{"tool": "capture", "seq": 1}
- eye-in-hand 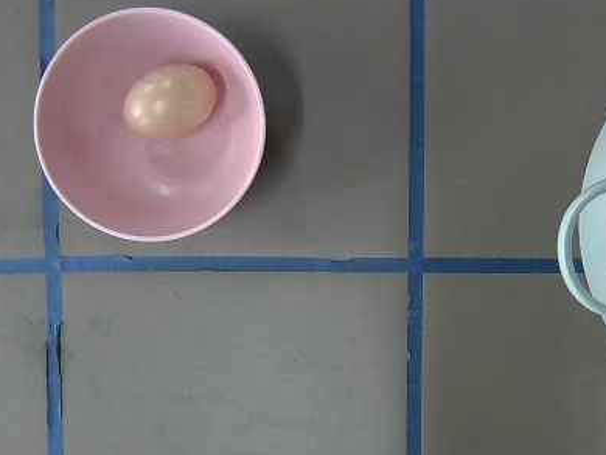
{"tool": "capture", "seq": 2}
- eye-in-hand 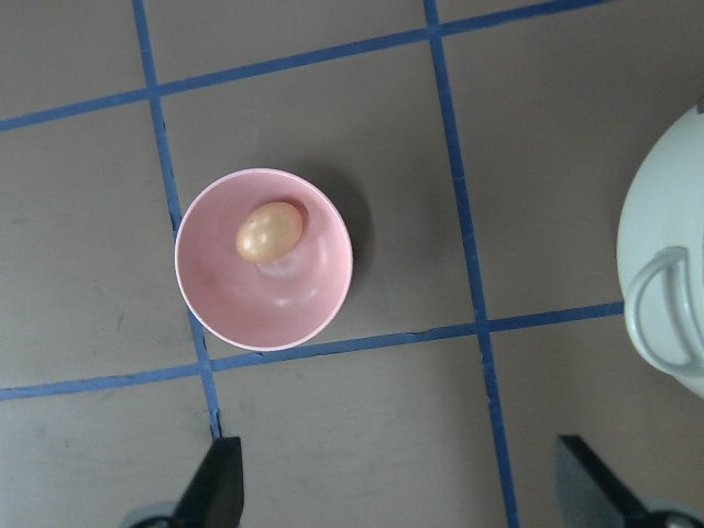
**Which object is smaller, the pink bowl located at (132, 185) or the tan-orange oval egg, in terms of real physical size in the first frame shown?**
The tan-orange oval egg.

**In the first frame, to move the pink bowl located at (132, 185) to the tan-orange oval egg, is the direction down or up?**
Up.

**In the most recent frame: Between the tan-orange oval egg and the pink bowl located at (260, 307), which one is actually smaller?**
The tan-orange oval egg.

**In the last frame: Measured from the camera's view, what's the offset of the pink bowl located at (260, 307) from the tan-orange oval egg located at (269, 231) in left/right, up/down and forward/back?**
Left: 1.2 cm, down: 6.1 cm, forward: 2.3 cm.

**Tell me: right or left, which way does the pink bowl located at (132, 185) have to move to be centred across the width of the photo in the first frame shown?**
Right.

